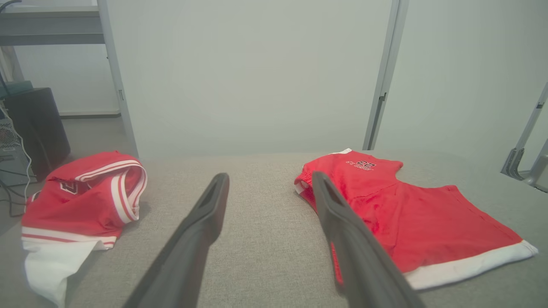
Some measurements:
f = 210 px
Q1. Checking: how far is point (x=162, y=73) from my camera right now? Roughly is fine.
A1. 0.70 m

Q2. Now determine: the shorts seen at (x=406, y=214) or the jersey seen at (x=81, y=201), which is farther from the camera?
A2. the shorts

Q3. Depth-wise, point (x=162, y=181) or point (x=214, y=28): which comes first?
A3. point (x=162, y=181)

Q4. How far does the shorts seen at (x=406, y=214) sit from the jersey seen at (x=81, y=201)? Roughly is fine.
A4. 0.44 m

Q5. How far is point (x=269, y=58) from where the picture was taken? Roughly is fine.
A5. 0.73 m

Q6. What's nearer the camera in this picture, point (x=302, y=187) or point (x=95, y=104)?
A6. point (x=302, y=187)

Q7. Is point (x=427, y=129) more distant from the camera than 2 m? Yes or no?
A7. no

